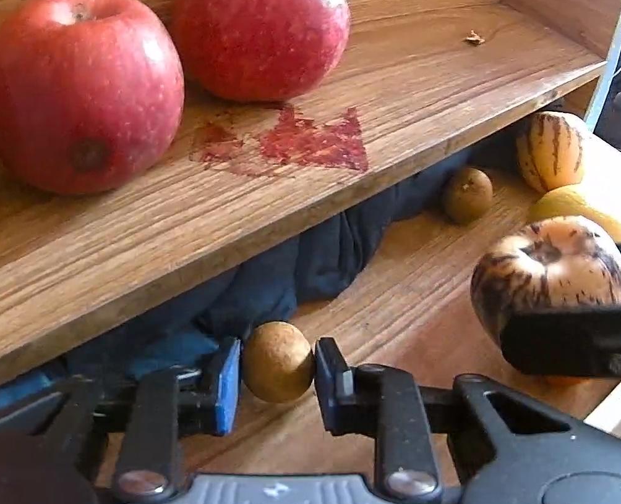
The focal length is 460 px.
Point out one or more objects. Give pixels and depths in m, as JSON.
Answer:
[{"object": "small brown round fruit", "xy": [277, 362], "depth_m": 0.144}]

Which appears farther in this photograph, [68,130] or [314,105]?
[314,105]

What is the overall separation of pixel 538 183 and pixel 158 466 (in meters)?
0.255

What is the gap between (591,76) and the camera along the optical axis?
0.269 meters

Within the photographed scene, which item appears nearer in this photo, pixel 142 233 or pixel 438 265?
pixel 142 233

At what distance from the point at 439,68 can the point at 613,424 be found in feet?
0.611

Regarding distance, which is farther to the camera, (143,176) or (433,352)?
(433,352)

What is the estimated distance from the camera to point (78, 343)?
0.364 ft

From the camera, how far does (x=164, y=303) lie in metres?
0.136

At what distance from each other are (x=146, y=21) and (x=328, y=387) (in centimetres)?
11.6

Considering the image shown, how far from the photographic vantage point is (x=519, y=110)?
0.209m

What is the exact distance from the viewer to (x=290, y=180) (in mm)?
147

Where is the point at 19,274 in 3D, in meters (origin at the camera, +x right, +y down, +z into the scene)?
(-0.081, 0.007, 0.110)

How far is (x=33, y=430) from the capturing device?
0.073 m

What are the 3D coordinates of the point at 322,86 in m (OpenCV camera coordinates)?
(0.006, -0.071, 0.189)

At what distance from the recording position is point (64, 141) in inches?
4.24

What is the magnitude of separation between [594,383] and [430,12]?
24.3 cm

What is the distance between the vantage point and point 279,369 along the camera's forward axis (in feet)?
0.470
